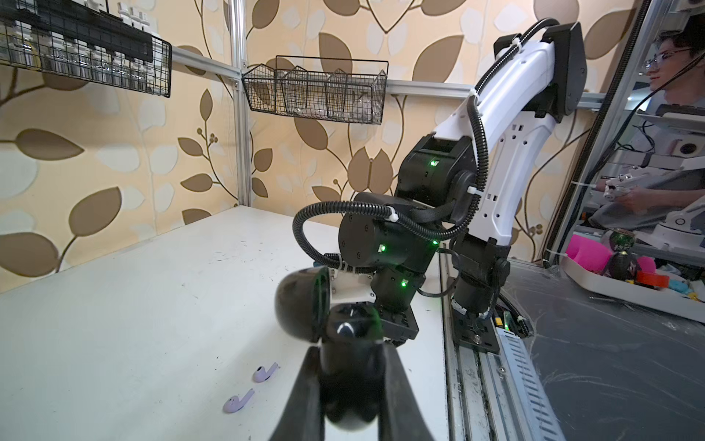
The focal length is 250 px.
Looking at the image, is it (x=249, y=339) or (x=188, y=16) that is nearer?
(x=249, y=339)

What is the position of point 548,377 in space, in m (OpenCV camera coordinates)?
(0.290, 0.217, 0.362)

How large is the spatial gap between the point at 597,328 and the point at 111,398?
2.533ft

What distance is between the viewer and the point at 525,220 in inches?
27.44

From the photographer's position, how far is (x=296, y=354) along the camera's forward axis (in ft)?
1.163

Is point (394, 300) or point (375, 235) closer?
point (375, 235)

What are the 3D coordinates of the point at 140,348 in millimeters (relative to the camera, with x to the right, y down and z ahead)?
(-290, 164, 336)

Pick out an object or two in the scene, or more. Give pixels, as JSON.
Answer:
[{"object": "black charging case", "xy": [343, 332]}]

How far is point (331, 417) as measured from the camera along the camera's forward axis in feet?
0.232

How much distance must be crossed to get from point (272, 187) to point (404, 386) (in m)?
0.920

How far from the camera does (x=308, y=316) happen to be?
0.086m

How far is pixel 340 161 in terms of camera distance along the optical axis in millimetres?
811

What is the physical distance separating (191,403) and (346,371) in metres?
0.320

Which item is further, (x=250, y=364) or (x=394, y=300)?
(x=250, y=364)

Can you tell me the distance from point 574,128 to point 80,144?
1098 mm

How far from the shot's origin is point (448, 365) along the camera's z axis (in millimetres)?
366

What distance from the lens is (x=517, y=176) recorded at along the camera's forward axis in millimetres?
376

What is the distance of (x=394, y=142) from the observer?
742mm
